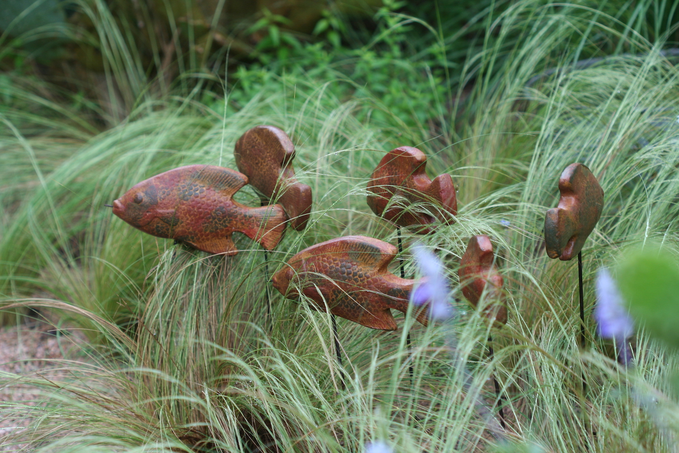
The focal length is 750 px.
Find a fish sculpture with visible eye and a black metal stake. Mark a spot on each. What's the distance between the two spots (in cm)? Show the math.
Fish sculpture with visible eye: at (199, 210), depth ~ 112.7 cm
Black metal stake: at (403, 277), depth ~ 113.0 cm
Difference in the image plane ~ 32.1 cm
Depth difference = 113.0 - 112.7 = 0.3 cm
Distance = sqrt(difference in the image plane**2 + depth difference**2) = sqrt(32.1**2 + 0.3**2) = 32.1 cm
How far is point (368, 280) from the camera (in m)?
0.981
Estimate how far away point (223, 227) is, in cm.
113.6
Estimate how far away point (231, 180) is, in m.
1.132
